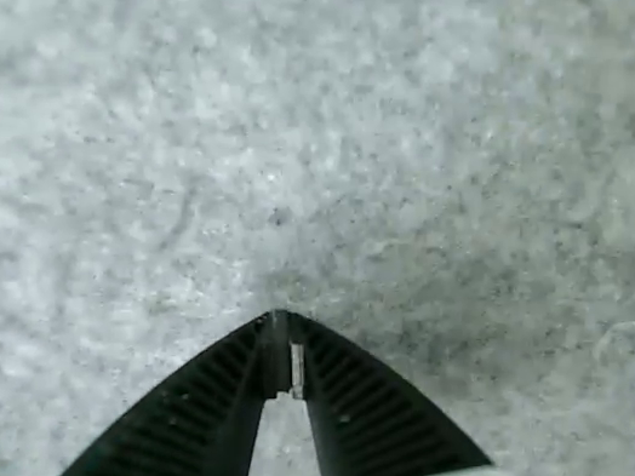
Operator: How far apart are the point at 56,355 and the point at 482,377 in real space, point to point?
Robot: Roughly 0.096 m.
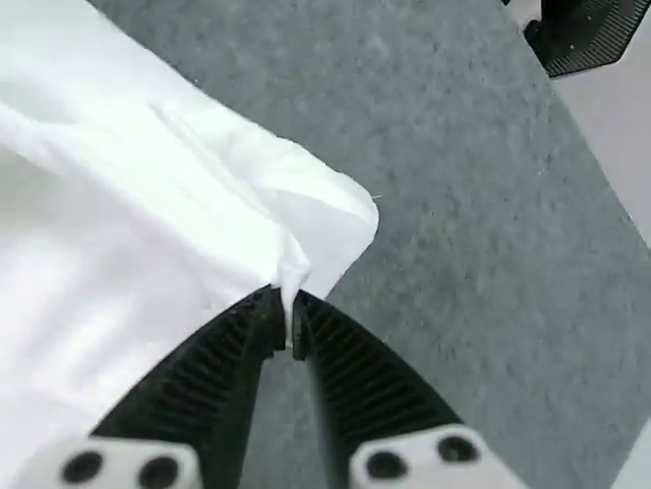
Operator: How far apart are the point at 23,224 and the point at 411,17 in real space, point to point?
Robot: Roughly 0.259 m.
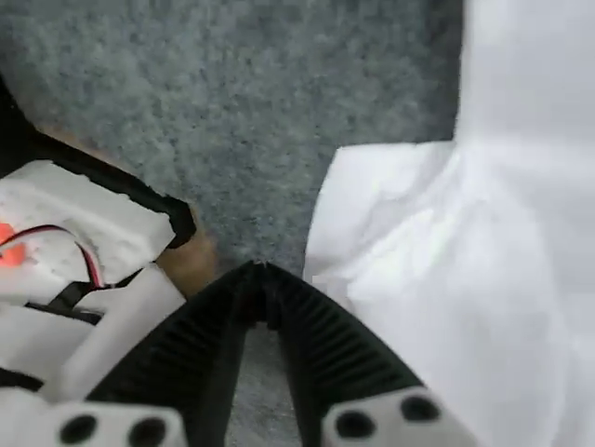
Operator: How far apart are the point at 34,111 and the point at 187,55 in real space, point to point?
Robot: Roughly 0.061 m.
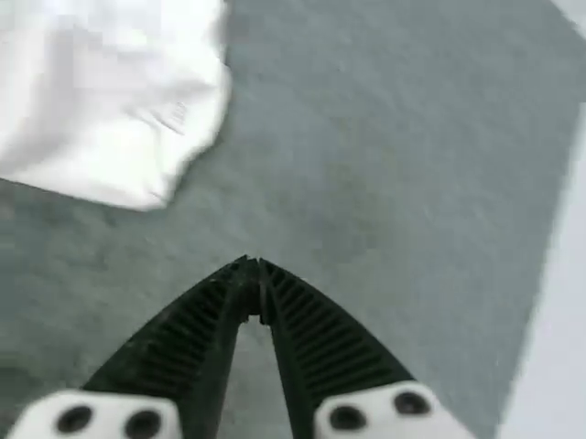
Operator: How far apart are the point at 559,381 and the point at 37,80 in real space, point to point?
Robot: Roughly 0.497 m.
